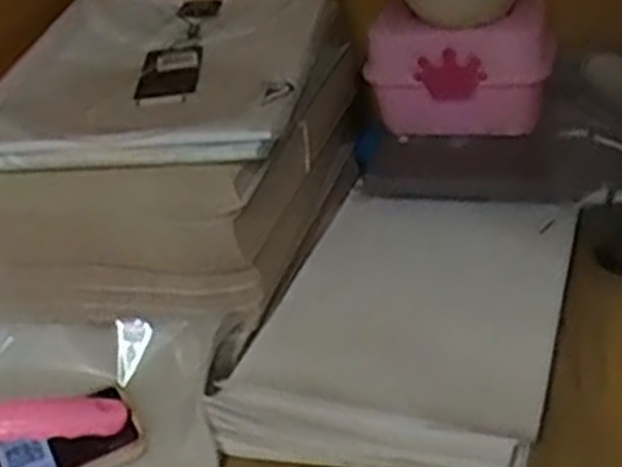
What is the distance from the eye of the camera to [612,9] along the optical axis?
105.6 centimetres

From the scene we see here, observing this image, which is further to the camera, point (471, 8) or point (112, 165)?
point (471, 8)

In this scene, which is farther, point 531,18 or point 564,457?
point 531,18

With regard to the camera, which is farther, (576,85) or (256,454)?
(576,85)

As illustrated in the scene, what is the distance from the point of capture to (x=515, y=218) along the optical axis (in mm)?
782

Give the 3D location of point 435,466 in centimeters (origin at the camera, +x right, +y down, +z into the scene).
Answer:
(8.1, 15.2, 59.1)

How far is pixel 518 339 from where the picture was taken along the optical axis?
0.675 metres

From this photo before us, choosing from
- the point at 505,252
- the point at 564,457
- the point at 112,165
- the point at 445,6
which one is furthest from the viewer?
the point at 445,6

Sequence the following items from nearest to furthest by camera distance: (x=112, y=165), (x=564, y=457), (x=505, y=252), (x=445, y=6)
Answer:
(x=564, y=457)
(x=112, y=165)
(x=505, y=252)
(x=445, y=6)

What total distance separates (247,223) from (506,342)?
213 mm

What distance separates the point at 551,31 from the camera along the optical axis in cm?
87.1

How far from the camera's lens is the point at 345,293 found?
74.4 cm

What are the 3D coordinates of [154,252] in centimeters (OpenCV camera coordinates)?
(-11.8, 1.4, 70.3)

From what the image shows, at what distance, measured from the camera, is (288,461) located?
0.623 m

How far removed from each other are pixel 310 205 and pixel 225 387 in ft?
0.710

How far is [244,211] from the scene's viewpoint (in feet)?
2.171

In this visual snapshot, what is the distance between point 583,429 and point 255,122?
31.7 cm

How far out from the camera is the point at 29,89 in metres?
0.758

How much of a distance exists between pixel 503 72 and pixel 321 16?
180 millimetres

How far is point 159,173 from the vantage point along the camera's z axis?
2.207 ft

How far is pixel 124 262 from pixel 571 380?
13.79 inches

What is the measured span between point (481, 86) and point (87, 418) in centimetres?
44.3

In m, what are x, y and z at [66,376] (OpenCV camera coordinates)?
(-0.186, 0.109, 0.715)
